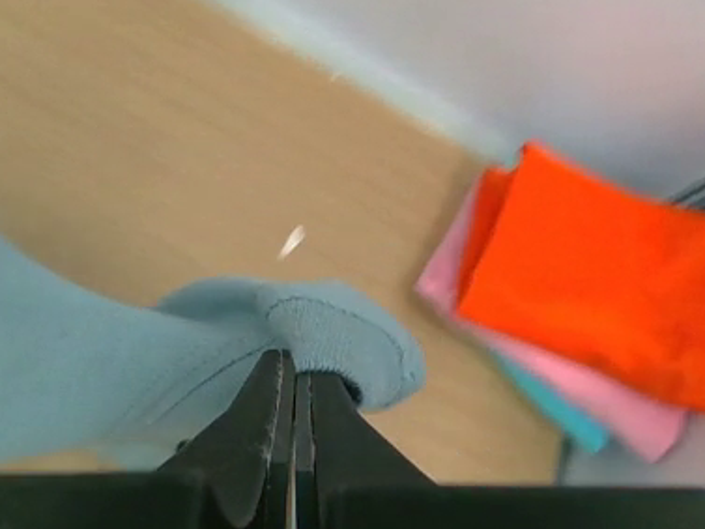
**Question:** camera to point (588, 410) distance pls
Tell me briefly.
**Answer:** Approximately 615 millimetres.

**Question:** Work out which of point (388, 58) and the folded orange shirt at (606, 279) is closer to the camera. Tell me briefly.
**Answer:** The folded orange shirt at (606, 279) is the nearer one.

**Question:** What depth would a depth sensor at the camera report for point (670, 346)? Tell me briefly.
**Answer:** It's roughly 581 millimetres from the lens.

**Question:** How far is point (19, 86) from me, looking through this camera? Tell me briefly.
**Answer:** The depth is 593 millimetres.

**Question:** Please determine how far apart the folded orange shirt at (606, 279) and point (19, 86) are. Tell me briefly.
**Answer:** I get 505 millimetres.

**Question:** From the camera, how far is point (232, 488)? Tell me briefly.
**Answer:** Close to 76 millimetres.

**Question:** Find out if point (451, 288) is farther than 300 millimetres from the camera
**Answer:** yes

